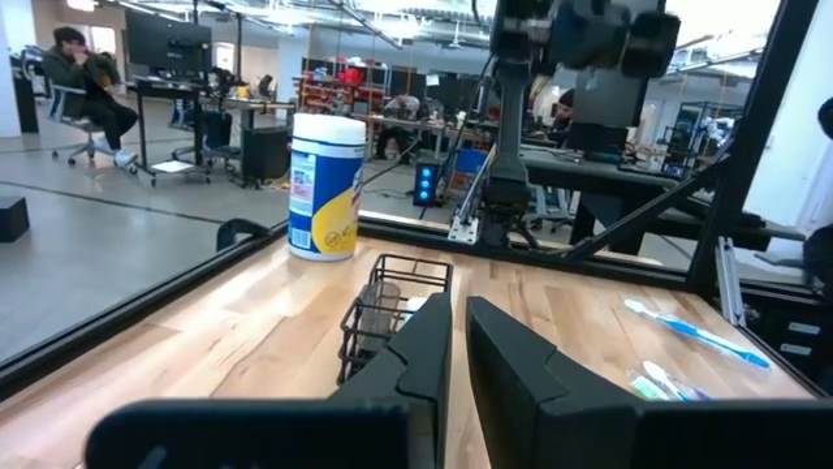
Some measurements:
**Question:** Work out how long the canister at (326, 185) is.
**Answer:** 0.175 metres.

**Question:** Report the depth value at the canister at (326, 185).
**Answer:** 0.512 metres.

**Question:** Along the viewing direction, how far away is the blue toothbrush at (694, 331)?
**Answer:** 0.463 metres.

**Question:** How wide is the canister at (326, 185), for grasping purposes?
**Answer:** 0.081 metres.

